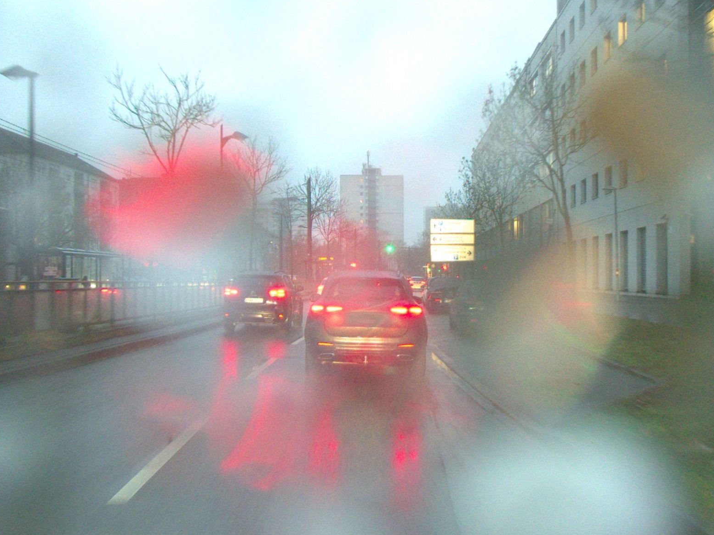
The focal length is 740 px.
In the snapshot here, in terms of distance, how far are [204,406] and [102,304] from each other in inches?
313

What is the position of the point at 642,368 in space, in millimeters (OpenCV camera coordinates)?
(4298, 1455, 11093)

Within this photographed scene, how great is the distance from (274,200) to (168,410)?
40195 mm

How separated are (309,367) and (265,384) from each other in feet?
2.13

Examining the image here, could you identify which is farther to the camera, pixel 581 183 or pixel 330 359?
pixel 581 183

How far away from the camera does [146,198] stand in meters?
49.8

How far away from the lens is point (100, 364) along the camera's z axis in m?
12.9

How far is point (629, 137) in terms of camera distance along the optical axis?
1439 inches

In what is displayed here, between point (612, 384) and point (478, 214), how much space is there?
120ft

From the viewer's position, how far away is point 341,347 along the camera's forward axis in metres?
10.4

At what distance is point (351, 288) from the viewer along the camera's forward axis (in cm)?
1044

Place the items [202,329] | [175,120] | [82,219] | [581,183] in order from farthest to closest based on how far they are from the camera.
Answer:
[82,219] > [581,183] > [175,120] > [202,329]

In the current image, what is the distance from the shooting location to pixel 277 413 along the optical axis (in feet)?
33.5

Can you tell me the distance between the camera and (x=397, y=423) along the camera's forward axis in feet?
33.8

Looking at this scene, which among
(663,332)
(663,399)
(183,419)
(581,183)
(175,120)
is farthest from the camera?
(581,183)

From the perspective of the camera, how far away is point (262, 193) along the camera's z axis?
1366 inches

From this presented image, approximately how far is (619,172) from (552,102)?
58.5 ft

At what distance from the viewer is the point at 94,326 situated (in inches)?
586

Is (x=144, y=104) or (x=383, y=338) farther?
(x=144, y=104)

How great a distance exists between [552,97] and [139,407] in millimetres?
16904

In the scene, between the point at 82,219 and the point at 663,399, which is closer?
the point at 663,399

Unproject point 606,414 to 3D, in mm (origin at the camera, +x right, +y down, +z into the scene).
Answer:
(2556, 1440, 7557)

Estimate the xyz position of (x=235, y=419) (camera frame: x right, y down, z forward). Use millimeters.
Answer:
(-1282, 1530, 7833)
